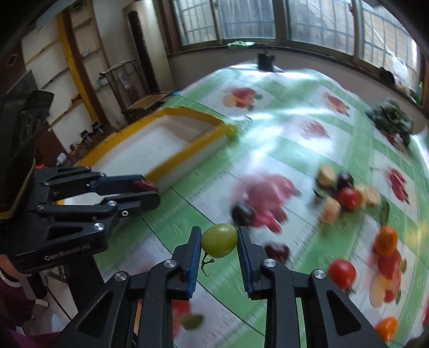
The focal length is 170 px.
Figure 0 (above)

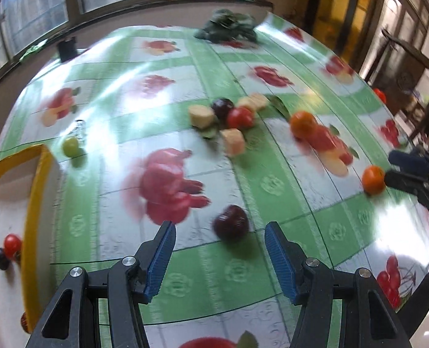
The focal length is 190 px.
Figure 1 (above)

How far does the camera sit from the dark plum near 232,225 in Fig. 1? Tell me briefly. Depth: 14 cm.
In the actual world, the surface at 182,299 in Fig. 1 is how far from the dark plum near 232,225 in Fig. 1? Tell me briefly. Approximately 7 cm.
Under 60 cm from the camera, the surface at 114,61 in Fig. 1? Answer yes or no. yes
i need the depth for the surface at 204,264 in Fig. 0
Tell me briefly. Its depth is about 16 cm.
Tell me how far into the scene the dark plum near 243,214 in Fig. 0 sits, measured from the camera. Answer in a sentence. The dark plum near 243,214 in Fig. 0 sits about 17 cm away.
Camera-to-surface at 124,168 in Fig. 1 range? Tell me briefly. 19 cm.
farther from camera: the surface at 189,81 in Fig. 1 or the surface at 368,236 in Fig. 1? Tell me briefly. The more distant is the surface at 189,81 in Fig. 1.
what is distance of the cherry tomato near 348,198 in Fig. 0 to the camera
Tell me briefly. Somewhere near 15 cm.
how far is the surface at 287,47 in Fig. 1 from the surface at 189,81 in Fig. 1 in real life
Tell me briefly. That's roughly 35 cm.
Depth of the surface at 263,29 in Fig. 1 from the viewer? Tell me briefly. 49 cm from the camera.
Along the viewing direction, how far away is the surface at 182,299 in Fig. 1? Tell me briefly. Around 12 cm.
